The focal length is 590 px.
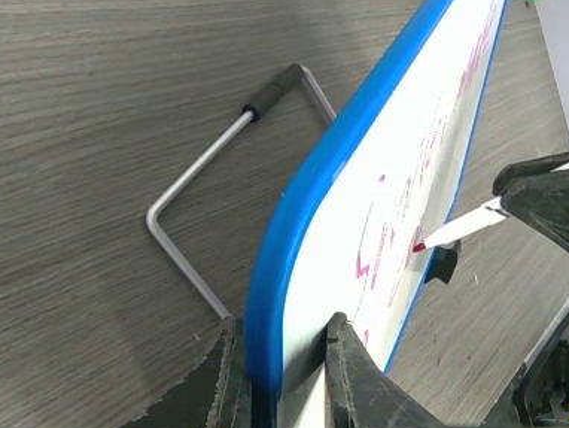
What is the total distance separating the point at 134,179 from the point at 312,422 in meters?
0.148

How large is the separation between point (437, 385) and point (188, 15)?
0.285m

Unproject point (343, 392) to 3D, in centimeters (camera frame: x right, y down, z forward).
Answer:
(1.0, 2.9, 9.2)

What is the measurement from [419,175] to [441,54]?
48mm

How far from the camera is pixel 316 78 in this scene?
366 millimetres

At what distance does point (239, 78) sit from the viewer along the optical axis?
12.44 inches

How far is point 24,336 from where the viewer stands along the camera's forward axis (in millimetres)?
208

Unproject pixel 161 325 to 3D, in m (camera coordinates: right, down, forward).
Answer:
(-0.053, 0.048, 0.250)

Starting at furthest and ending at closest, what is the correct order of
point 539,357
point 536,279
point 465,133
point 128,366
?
point 536,279, point 539,357, point 465,133, point 128,366

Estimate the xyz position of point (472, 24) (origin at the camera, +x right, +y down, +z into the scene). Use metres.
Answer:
(0.069, -0.069, 0.217)

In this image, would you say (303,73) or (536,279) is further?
(536,279)

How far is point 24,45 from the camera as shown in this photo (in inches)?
9.20

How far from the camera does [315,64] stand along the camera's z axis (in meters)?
0.368

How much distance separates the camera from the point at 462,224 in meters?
0.256

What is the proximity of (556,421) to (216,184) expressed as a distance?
0.402m

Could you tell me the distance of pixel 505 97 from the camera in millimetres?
596

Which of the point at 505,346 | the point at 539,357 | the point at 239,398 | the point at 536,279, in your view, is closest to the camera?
the point at 239,398

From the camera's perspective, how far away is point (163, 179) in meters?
0.267

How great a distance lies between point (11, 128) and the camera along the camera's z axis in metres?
0.222

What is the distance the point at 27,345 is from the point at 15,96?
0.093m

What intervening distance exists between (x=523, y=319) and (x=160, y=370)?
15.52 inches

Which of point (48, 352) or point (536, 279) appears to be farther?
point (536, 279)

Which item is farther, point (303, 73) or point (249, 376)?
point (303, 73)
